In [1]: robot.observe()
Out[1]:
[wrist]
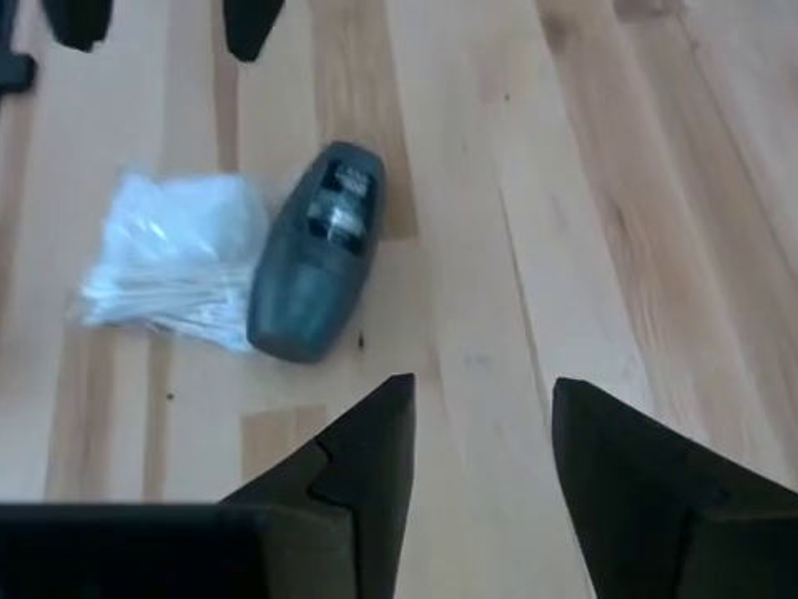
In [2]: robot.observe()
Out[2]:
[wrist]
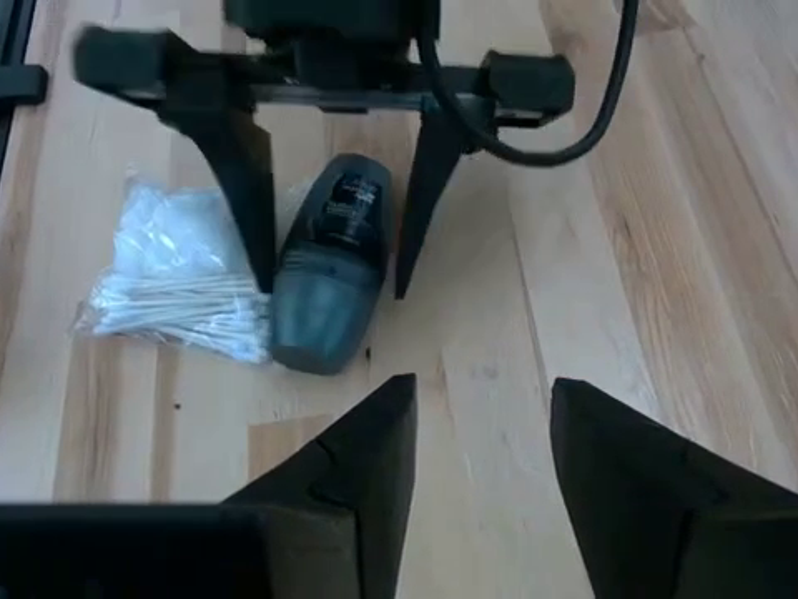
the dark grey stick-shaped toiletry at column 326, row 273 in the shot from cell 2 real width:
4 centimetres.
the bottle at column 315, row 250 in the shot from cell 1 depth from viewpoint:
22 centimetres.
